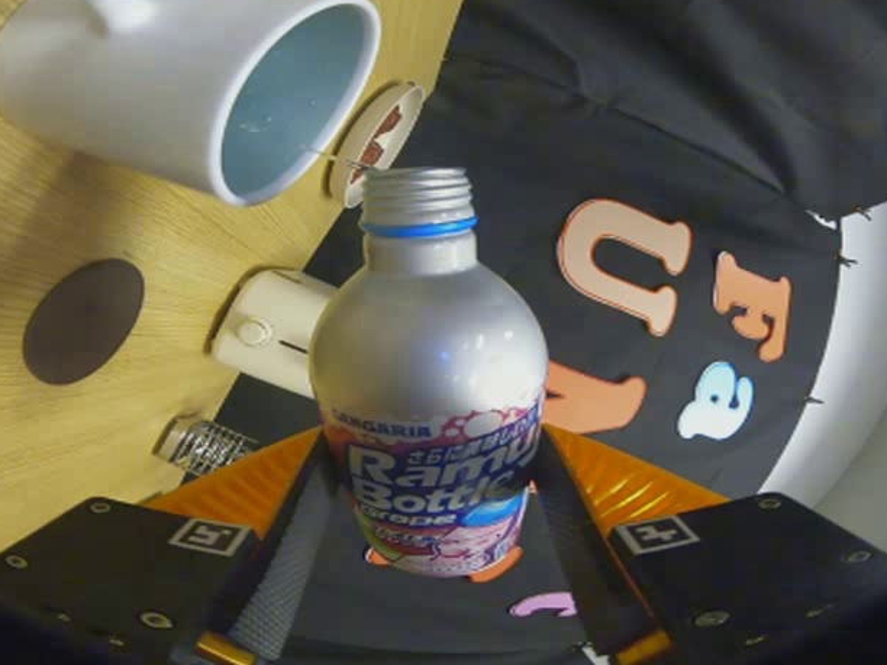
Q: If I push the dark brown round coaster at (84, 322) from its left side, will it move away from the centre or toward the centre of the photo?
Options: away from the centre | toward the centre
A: toward the centre
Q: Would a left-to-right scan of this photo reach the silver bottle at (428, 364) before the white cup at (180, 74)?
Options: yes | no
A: no
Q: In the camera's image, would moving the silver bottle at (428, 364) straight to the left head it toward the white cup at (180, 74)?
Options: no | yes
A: yes
